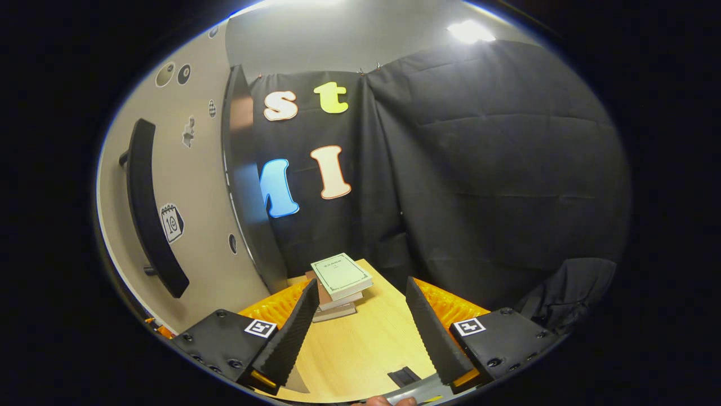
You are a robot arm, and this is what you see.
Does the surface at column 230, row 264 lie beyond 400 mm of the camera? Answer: no
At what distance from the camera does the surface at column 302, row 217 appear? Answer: 86.9 cm from the camera.
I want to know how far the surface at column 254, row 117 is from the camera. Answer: Approximately 69.3 cm.
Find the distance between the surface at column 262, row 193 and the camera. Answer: Close to 75.5 cm.
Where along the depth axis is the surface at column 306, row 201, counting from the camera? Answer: Around 87.6 cm.
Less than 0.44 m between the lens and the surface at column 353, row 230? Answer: no
